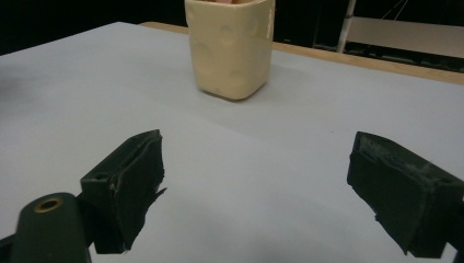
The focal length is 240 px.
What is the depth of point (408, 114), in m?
0.27
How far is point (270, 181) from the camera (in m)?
0.20
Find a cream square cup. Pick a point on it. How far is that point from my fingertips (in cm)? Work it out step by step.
Where the fingertips would meet: at (250, 145), depth ≈ 11.2 cm
Cream square cup: at (231, 27), depth ≈ 23.6 cm
Ahead = object depth - fingertip depth = 23.6 - 11.2 = 12.4 cm
Right of the fingertips ≈ -0.9 cm
Down from the fingertips ≈ -10.9 cm
Total distance = √(ahead² + right² + down²) = √(12.4² + (-0.9)² + (-10.9)²) = 16.5 cm
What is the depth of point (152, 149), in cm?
8.5
